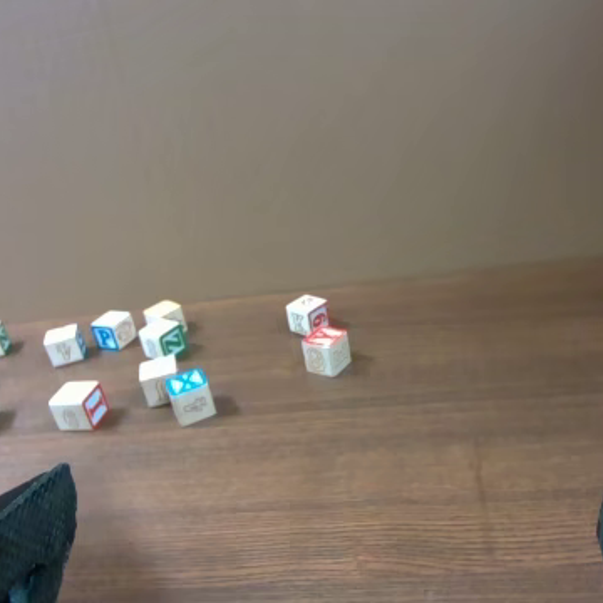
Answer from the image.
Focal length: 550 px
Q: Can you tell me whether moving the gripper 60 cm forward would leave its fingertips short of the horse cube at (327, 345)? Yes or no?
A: No
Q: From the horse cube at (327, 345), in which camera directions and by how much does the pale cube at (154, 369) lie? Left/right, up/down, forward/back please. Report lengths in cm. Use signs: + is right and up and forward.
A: -14.6, -2.0, 0.2
